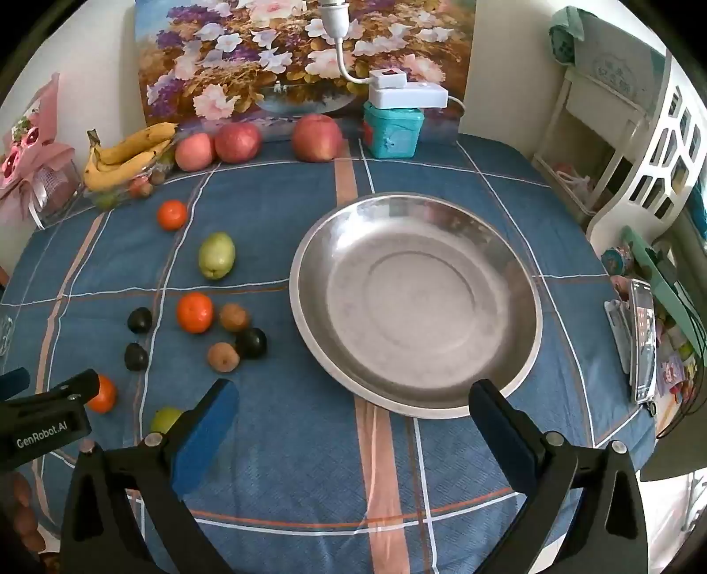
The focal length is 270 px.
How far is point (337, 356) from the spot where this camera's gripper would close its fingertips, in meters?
0.068

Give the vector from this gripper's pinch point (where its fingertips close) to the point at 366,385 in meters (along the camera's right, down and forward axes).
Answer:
(0.008, 0.020, 0.052)

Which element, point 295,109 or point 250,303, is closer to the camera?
point 250,303

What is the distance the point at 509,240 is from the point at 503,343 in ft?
0.497

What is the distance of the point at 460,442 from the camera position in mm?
178

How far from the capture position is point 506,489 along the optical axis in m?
0.155

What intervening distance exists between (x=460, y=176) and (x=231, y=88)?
0.398 meters

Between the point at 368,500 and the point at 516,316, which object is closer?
the point at 368,500

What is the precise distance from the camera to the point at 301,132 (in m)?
0.315

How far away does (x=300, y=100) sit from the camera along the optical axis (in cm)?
34.4

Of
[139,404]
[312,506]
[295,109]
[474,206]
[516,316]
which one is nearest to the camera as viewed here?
[312,506]

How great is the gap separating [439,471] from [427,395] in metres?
0.061

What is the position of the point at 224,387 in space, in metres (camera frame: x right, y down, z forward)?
(-0.048, 0.032, 0.089)

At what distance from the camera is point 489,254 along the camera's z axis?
10.27 inches

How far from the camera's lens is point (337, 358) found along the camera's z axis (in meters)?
0.196

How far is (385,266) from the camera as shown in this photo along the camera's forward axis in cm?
26.1

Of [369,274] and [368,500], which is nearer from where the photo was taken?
[368,500]

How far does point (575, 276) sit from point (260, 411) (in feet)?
1.331

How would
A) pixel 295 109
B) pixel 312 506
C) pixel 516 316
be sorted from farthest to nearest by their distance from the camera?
pixel 295 109, pixel 516 316, pixel 312 506

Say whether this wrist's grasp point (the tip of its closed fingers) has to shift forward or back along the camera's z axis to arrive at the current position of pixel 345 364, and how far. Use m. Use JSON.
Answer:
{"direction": "forward", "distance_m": 0.070}

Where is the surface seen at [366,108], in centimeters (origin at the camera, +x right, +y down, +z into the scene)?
(2.2, -28.8, 32.5)

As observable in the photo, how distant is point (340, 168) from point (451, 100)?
242mm

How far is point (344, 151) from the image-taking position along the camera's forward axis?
14.76 inches

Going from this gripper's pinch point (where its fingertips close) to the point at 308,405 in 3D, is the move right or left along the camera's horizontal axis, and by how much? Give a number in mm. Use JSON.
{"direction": "left", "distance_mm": 34}

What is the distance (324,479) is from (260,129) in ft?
1.602

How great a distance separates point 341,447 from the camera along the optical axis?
176mm

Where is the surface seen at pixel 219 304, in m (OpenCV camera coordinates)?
(-0.123, 0.002, 0.230)
